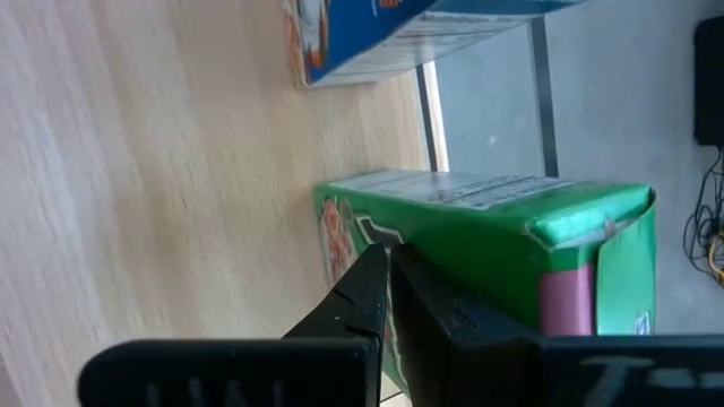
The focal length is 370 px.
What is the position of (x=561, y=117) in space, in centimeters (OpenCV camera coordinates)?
(78.3, -33.1, 144.0)

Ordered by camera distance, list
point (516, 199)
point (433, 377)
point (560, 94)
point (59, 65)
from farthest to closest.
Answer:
point (560, 94) > point (59, 65) > point (516, 199) > point (433, 377)

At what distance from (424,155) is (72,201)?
0.16m

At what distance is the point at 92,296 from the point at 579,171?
5.598 ft

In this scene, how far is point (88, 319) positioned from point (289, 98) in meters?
0.12

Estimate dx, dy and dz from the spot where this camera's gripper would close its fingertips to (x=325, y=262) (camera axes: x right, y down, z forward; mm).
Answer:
(-28, 11, 72)

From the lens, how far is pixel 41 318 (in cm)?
13.9

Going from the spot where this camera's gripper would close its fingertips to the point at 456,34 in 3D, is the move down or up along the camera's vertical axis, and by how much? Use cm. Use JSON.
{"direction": "up", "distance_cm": 6.4}

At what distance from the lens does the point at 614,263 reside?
7.9 cm

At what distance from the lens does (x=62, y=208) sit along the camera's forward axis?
138 millimetres

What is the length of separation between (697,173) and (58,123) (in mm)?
2500

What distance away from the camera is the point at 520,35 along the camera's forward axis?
1.32 meters

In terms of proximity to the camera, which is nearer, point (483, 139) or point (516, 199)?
point (516, 199)

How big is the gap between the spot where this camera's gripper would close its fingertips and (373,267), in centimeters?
2.2

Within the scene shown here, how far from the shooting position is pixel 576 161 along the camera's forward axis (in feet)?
4.93

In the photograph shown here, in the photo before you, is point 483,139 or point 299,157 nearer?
point 299,157

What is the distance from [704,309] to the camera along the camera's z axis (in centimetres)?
203.1

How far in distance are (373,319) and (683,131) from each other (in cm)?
233.5

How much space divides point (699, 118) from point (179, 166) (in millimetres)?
2359

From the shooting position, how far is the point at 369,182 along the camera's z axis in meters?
0.15

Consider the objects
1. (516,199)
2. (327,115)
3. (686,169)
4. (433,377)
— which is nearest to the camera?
(433,377)

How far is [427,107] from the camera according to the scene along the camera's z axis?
0.647 feet

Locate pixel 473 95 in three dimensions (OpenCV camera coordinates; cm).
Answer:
(38.2, -36.3, 126.3)

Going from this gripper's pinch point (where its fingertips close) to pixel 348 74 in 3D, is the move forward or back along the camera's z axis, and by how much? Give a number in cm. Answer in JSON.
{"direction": "forward", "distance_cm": 3.2}

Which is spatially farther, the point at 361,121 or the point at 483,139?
the point at 483,139

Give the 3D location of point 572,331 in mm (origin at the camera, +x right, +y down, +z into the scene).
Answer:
(43, 26, 74)

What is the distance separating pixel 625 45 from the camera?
5.068 feet
